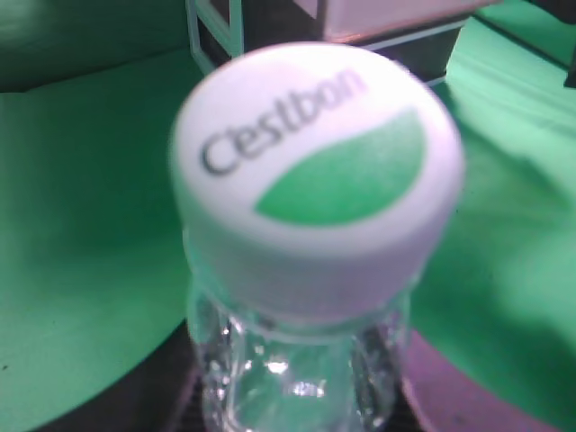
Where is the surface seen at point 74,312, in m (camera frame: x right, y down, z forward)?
(-0.200, 0.104, 0.418)

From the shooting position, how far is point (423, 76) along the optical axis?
0.66 meters

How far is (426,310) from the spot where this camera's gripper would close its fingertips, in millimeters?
351

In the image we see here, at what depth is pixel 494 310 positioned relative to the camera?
0.44 meters

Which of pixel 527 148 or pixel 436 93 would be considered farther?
pixel 436 93

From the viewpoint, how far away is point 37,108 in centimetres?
60.6

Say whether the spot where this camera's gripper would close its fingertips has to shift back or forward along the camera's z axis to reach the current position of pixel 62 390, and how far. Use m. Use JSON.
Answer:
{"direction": "forward", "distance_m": 0.252}

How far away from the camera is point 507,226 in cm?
51.1

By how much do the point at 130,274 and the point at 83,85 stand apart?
34.1 cm

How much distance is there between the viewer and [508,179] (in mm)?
561

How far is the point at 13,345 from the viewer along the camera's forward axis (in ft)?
1.30

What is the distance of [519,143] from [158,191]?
0.48 meters

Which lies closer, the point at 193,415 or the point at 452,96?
the point at 193,415

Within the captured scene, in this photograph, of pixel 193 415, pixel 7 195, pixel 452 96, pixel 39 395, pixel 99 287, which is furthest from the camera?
pixel 452 96

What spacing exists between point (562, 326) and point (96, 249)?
1.549ft

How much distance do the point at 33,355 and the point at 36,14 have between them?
434mm

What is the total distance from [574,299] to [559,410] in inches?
4.82

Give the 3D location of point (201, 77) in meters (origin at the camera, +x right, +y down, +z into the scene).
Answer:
(-0.132, -0.188, 0.675)

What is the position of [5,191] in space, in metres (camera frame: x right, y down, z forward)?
(-0.321, -0.011, 0.509)

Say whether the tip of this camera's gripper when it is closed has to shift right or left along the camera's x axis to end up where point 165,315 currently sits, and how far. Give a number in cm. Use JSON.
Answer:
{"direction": "left", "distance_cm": 11.8}

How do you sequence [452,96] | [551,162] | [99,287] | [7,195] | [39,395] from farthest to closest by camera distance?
[452,96] > [551,162] > [7,195] > [99,287] > [39,395]

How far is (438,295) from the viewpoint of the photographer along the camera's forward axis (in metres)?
0.45

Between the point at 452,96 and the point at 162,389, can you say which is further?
the point at 452,96

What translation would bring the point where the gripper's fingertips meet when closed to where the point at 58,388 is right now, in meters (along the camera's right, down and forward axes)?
(-0.194, 0.125, 0.253)

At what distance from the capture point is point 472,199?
1.758 ft

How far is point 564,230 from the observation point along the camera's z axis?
510mm
